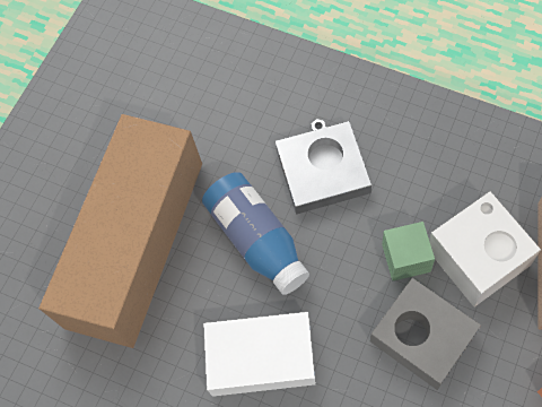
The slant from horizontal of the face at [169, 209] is 90 deg.
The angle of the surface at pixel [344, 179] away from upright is 90 deg.
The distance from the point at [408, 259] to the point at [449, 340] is 7.8 cm.
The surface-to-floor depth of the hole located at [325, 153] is 1.5 cm.
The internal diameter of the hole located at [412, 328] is 3.1 cm.
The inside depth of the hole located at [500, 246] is 0.6 cm.
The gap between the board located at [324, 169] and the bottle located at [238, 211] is 2.1 cm.
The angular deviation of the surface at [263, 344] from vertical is 90 deg.
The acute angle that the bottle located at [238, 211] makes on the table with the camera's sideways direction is 55 deg.
